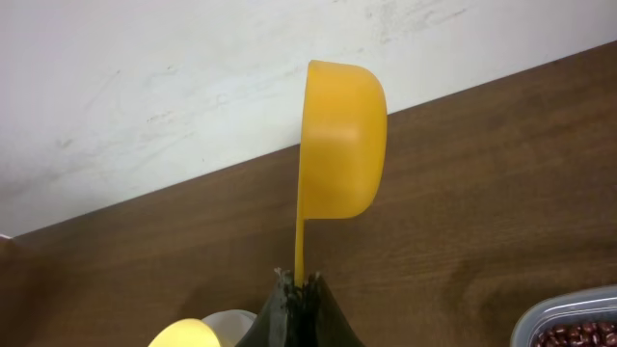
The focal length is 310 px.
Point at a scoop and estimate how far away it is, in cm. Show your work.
Pixel: (345, 114)
Opposite edges: (299, 172), (380, 180)
Size in pixels = sqrt((380 - 299)^2 + (180 - 172)^2) = 81 px
Real size: about 2.9 cm
Distance = focal length * real size / size in pixels = 310 * 2.9 / 81 = 11.1 cm
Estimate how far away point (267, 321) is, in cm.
6.3
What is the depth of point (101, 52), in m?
0.395
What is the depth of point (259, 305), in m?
0.387
